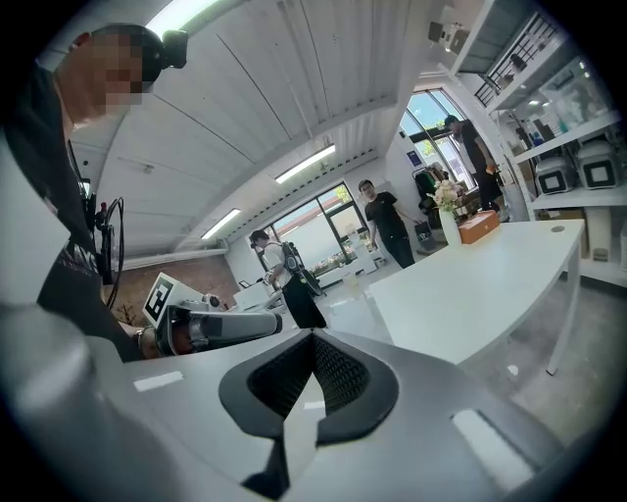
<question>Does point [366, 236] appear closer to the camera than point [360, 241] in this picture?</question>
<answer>no</answer>
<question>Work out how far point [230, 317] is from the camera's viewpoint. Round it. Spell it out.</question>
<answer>thirteen centimetres</answer>
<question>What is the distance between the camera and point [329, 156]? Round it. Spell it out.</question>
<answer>three hundred fifteen centimetres</answer>
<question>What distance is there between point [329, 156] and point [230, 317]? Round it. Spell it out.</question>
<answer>three hundred eighty-eight centimetres</answer>
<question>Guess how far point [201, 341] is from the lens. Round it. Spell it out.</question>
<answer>twelve centimetres</answer>
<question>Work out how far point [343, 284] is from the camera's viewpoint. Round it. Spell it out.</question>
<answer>three hundred eighty centimetres</answer>
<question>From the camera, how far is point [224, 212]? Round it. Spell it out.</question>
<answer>three hundred twenty-three centimetres</answer>
